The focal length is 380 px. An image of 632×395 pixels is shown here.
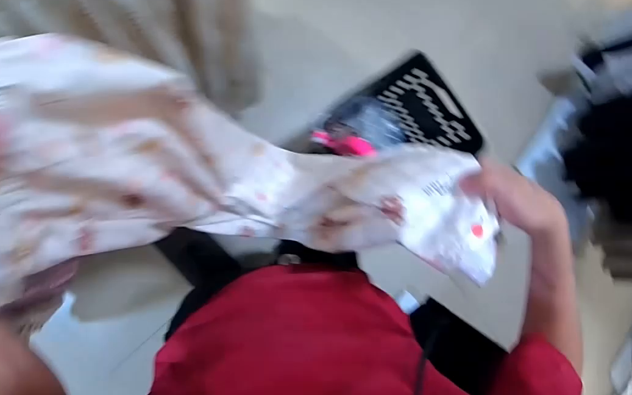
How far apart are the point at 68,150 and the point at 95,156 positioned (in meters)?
0.054

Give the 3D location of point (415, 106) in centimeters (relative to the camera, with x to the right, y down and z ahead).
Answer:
(35.9, -31.8, 127.0)

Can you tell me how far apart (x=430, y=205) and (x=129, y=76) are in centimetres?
26.4

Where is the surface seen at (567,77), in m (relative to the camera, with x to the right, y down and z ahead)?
(1.441, -0.641, 1.670)

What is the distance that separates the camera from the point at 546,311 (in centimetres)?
32.0

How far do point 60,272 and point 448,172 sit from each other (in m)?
1.173

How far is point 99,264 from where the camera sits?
118.0cm

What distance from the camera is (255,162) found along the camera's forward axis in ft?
1.784

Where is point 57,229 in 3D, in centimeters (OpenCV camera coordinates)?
(-18.9, 2.5, 22.7)

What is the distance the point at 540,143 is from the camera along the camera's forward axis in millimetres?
1652

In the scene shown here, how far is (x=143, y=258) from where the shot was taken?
4.180 ft

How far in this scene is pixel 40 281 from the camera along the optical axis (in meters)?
0.856

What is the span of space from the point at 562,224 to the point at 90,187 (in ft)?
1.360

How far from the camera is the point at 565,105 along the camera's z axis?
5.483ft

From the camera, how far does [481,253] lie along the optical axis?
11.93 inches

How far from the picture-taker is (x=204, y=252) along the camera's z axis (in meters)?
1.367
